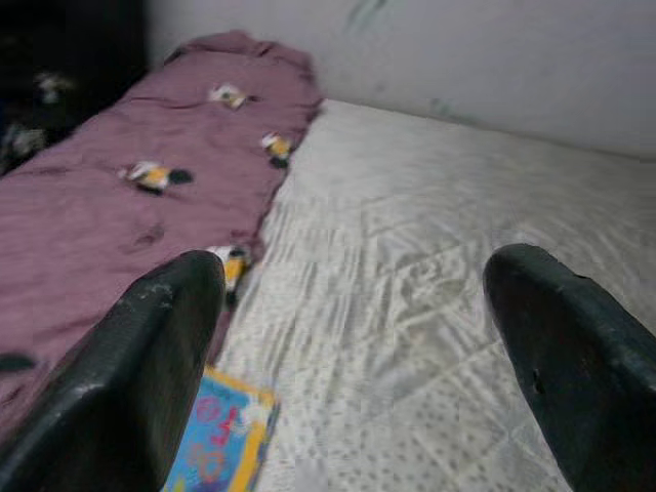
what depth is the surface at (58, 328) at Answer: I'd estimate 47.3 cm.
Can you tell how far the surface at (72, 258) is from the camera? Answer: Roughly 57.5 cm from the viewpoint.
What's the range from the camera to the surface at (169, 429)? Answer: That's 7.3 cm.
what is distance of the surface at (532, 350) to the camera Answer: That's 8.1 cm.
Pick the nearer of the surface at (48, 248) and the surface at (260, 165). Answer: It looks like the surface at (48, 248) is nearer.
Checking: how far is the surface at (150, 110) from my camera right now? Answer: About 99.6 cm from the camera.
